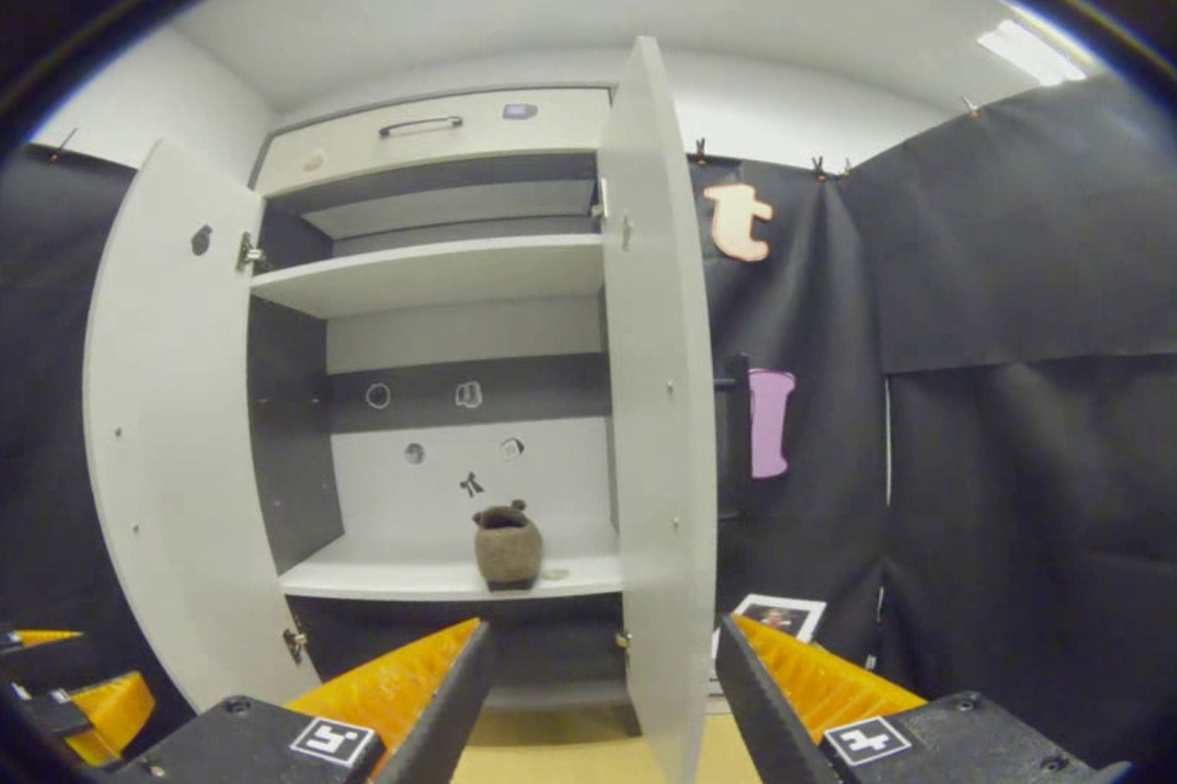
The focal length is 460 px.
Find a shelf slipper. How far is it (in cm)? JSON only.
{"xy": [509, 547], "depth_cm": 50.6}
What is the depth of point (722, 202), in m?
1.072
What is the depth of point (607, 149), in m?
0.413
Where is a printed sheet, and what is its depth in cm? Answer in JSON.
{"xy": [781, 617], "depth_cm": 76.6}
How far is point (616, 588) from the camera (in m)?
0.543
